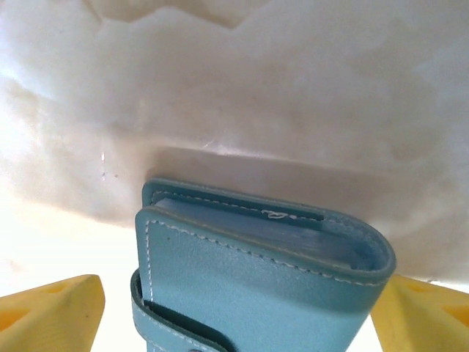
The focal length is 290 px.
The distance separating the card holder at x=242, y=273 from the fingertips is 1.9 cm.
